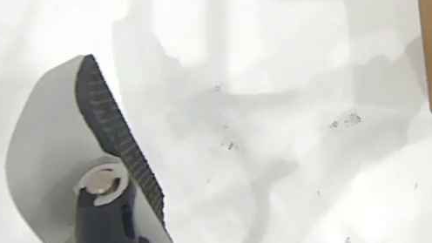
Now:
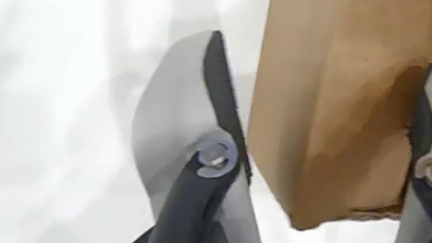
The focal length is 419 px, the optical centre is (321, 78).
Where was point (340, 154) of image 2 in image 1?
moved
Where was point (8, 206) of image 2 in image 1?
hidden
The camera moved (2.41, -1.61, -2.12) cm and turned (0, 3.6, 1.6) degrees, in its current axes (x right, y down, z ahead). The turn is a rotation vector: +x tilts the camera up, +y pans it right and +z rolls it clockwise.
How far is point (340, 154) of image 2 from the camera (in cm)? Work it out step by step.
Match in image 1: it moved, so can't triangulate
Depth ≈ 12.6 cm
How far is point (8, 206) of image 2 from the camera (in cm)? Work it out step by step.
Match in image 1: hidden, so can't triangulate
Depth ≈ 15.9 cm
